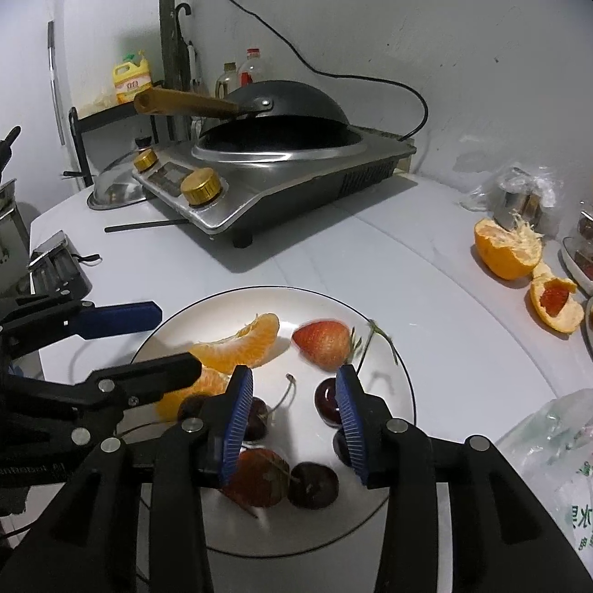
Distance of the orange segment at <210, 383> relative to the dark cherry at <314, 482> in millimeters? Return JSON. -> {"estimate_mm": 88}
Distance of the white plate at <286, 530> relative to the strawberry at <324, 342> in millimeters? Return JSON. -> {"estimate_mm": 119}
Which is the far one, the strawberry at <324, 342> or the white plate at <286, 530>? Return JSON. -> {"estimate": "strawberry"}
